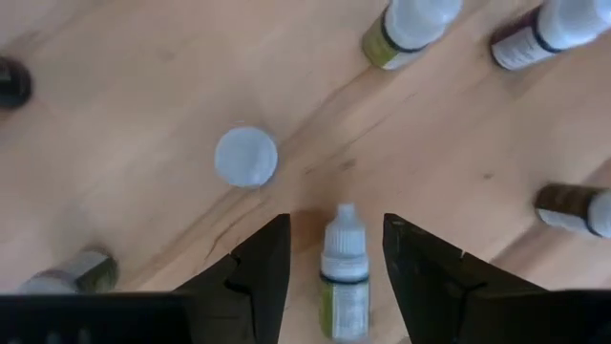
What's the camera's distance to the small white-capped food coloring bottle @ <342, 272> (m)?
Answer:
Estimated at 0.109m.
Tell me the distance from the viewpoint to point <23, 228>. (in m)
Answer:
Around 0.111m.
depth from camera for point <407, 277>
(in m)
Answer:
Point <407, 277> sits about 0.084m away.
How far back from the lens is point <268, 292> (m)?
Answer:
0.073m.
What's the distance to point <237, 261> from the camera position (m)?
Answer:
Close to 0.070m.
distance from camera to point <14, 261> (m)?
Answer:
Its depth is about 0.111m.
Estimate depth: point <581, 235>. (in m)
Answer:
Somewhere near 0.139m.
